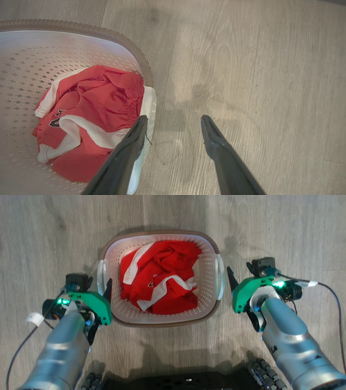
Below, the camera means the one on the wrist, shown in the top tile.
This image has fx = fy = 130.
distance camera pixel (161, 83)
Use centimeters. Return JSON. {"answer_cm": 29.5}
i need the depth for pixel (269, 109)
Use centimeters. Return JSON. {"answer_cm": 27.4}
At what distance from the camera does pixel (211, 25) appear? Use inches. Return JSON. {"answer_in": 11.8}
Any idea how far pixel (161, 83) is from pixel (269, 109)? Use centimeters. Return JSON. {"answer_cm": 23.4}
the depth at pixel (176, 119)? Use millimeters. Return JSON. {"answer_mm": 286}
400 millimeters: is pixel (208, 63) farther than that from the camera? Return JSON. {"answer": false}
